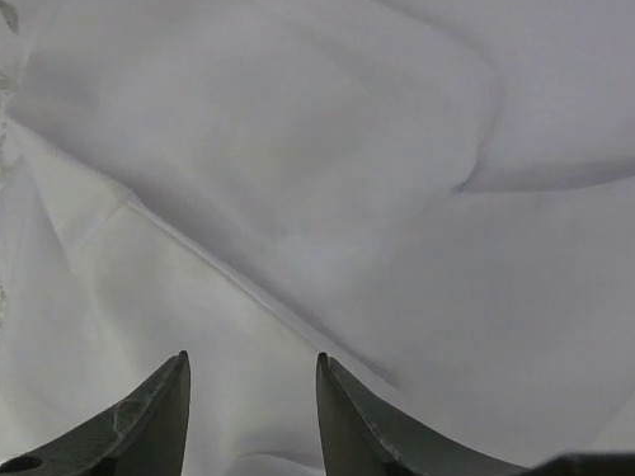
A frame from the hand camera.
### Does the white cloth near (290, 141) lie on the left-hand or right-hand side of the gripper?
Right.

### Would moving the gripper 2 inches in its pointing direction leave it still before the white cloth near (290, 141)?
Yes.

